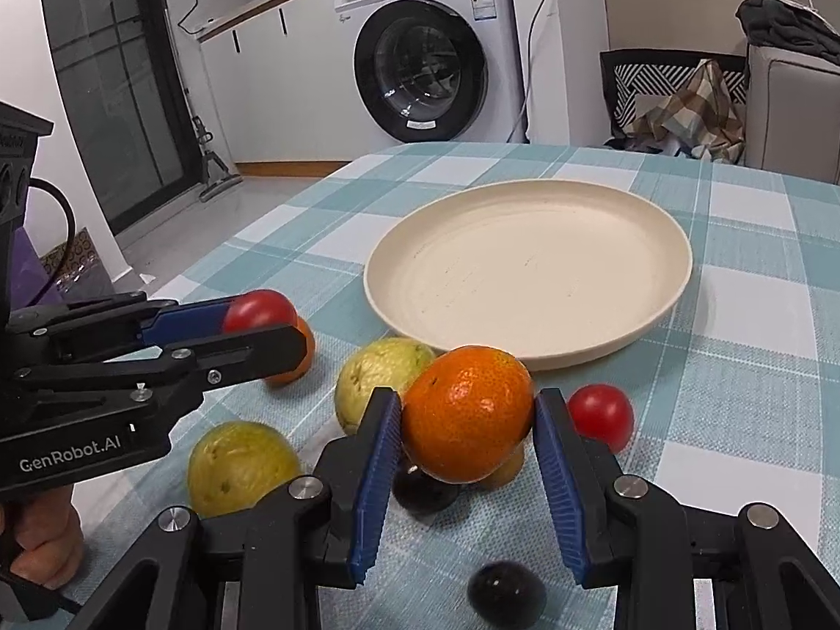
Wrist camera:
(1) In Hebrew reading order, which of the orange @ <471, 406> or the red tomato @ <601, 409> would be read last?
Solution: the orange
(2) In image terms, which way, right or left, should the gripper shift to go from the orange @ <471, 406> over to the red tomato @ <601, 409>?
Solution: right
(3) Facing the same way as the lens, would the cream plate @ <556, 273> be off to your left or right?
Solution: right
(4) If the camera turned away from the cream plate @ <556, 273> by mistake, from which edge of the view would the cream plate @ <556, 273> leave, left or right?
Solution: right
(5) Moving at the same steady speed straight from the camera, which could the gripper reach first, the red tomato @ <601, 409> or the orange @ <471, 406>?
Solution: the orange
